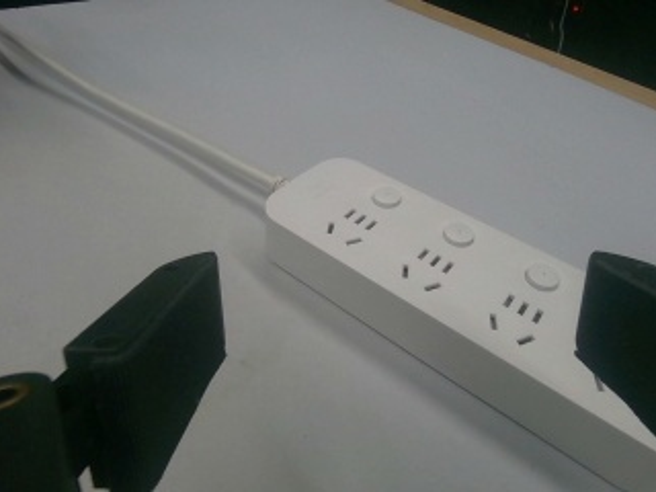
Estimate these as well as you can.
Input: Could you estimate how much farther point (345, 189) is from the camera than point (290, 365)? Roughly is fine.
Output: The distance from the camera to point (345, 189) exceeds that to point (290, 365) by 0.04 m.
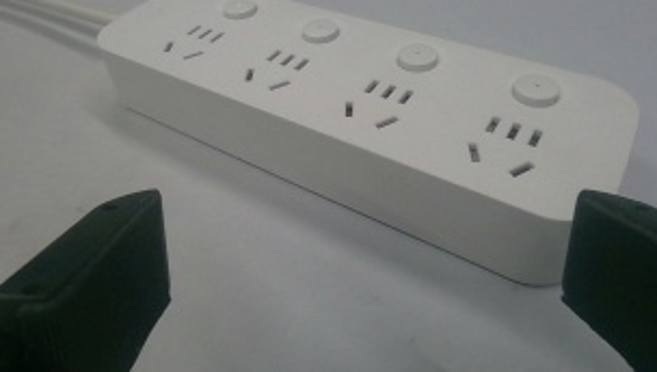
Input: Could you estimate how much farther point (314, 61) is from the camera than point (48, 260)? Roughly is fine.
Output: The distance from the camera to point (314, 61) exceeds that to point (48, 260) by 0.11 m.
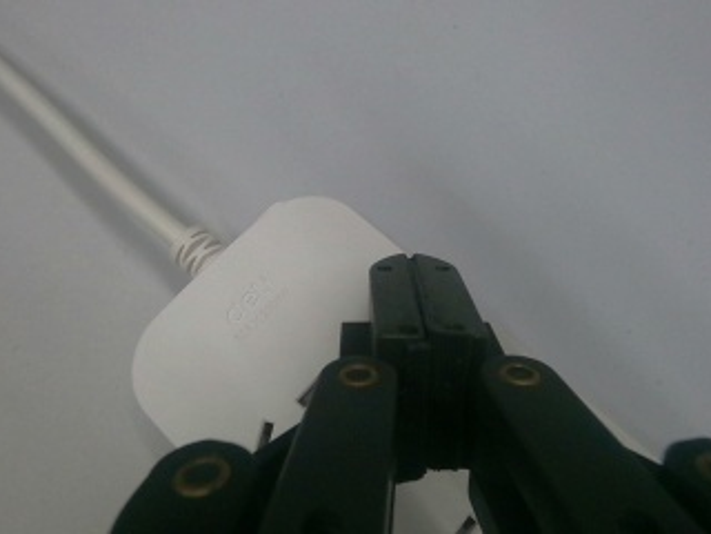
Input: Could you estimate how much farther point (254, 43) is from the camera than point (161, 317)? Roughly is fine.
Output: The distance from the camera to point (254, 43) exceeds that to point (161, 317) by 0.07 m.
